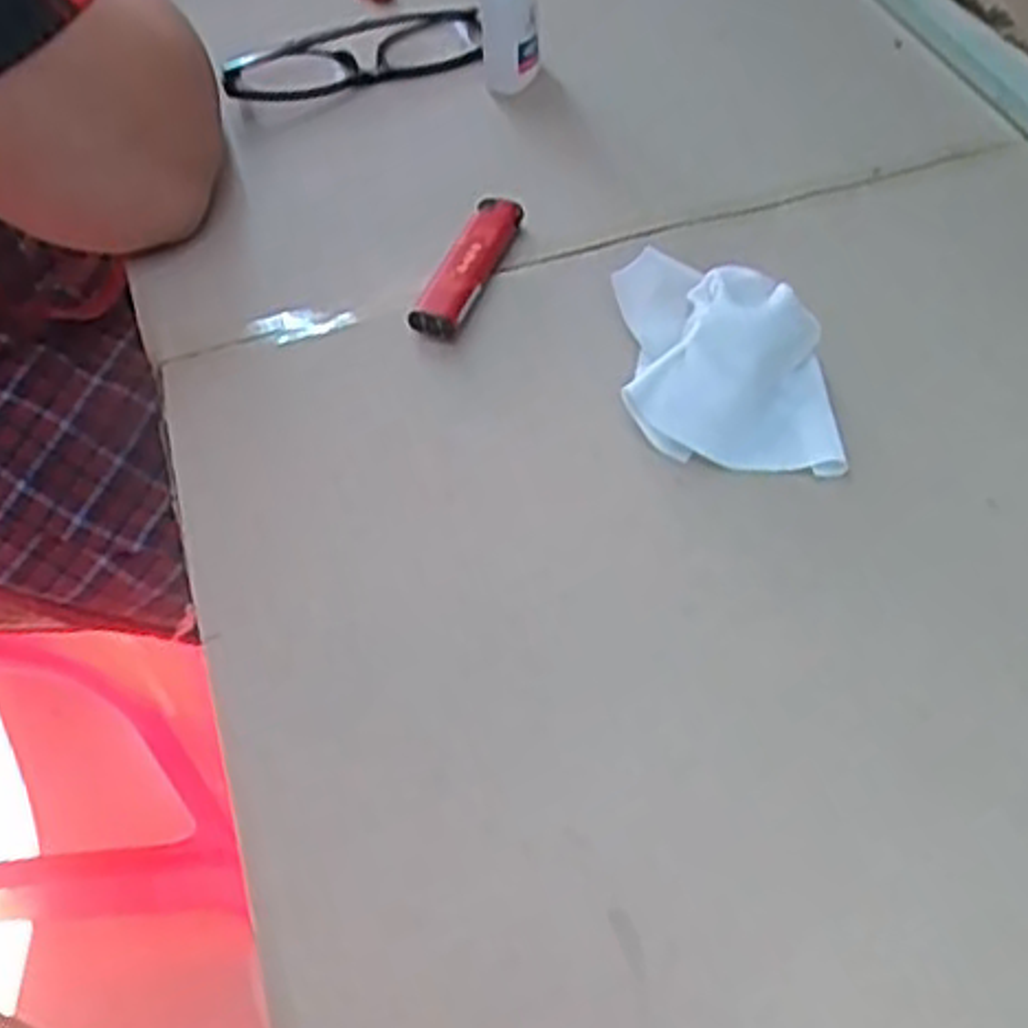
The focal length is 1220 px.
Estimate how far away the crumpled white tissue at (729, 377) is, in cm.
40.7
